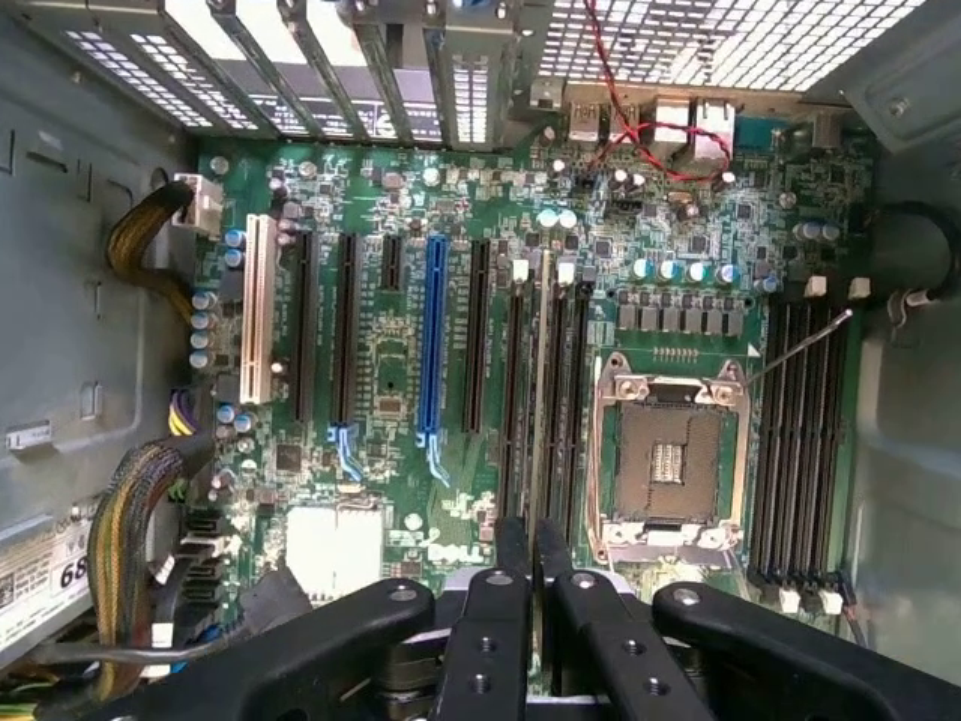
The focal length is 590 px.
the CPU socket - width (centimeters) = 7.7
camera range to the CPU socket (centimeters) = 28.3
